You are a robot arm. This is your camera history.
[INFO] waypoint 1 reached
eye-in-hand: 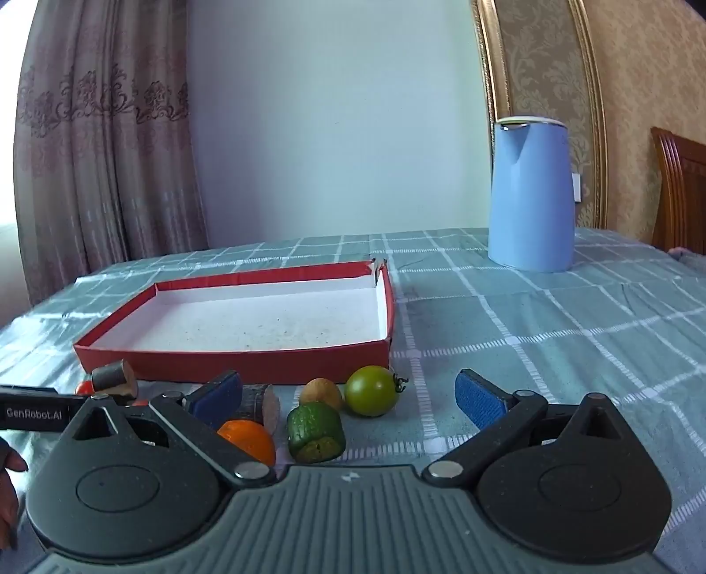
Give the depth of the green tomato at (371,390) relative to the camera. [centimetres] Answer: 19.4 centimeters
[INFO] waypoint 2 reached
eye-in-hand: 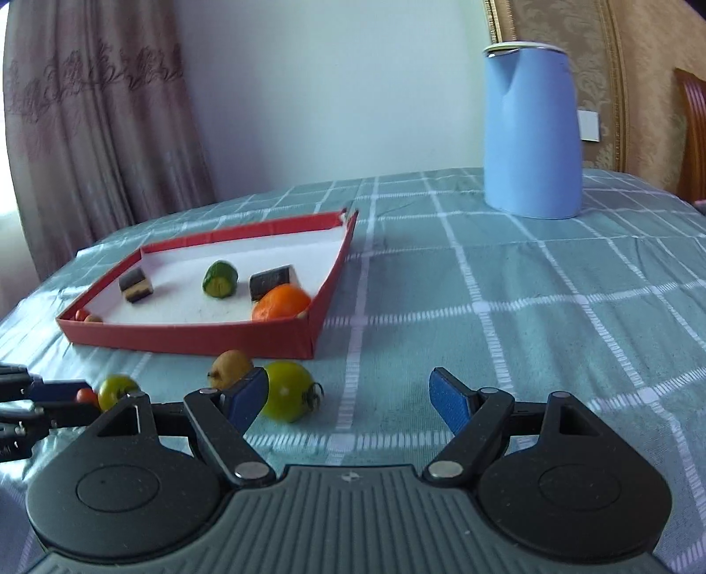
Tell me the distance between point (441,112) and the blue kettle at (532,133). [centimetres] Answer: 71.3 centimeters
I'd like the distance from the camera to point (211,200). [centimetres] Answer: 140.4 centimeters
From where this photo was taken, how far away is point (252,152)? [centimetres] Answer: 123.6 centimeters
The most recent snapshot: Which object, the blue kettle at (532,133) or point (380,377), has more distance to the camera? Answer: the blue kettle at (532,133)
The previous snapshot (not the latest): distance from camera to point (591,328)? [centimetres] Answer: 26.7 centimeters
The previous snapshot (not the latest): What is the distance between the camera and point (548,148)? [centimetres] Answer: 37.5 centimeters
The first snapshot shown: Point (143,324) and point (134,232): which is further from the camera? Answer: point (134,232)
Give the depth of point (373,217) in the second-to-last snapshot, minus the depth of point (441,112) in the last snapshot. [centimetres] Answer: 27.4 centimeters
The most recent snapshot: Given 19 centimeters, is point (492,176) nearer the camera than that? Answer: no
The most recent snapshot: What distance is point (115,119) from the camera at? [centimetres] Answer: 85.2 centimeters
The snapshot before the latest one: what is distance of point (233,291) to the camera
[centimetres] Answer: 42.0 centimeters
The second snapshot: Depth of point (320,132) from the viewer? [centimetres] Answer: 110.1 centimeters
